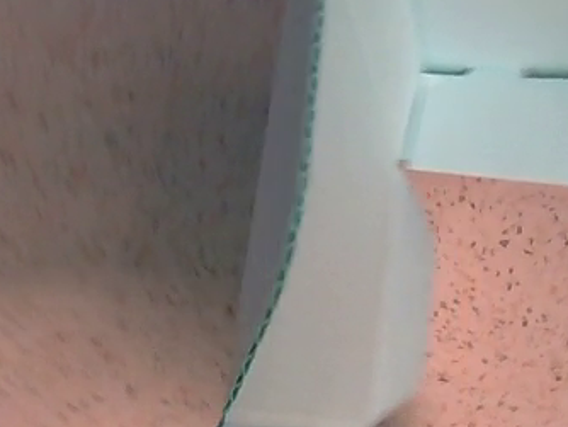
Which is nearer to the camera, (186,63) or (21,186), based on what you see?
(21,186)

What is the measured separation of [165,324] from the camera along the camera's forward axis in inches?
9.52

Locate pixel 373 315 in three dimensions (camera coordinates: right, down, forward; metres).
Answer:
(0.033, 0.039, 0.255)

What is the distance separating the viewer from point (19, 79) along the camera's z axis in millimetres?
244

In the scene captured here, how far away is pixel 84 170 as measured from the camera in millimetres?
245

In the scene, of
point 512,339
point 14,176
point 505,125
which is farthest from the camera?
point 512,339

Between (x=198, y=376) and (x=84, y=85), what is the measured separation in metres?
0.119

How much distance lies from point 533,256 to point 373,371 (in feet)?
0.305

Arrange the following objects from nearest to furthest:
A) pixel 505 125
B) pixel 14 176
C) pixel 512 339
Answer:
pixel 14 176
pixel 505 125
pixel 512 339

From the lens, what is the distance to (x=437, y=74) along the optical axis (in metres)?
0.271

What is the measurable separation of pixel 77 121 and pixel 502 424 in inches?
8.22

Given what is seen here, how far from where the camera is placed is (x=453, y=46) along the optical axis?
25.7 centimetres

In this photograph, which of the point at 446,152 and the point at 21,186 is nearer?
the point at 21,186

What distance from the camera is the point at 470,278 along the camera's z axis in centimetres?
28.6

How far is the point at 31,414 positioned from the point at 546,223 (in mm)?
228

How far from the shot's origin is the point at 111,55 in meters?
0.258

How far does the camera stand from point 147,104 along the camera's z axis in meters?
0.258

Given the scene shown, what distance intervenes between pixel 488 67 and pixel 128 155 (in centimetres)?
14.0

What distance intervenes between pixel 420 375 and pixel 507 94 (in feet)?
0.371

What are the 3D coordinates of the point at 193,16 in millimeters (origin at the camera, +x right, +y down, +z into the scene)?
(-37, -79, 272)

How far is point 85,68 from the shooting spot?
25.3cm

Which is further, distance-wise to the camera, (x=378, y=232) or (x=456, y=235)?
(x=456, y=235)

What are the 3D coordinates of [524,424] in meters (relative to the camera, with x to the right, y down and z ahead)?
(0.099, 0.087, 0.279)
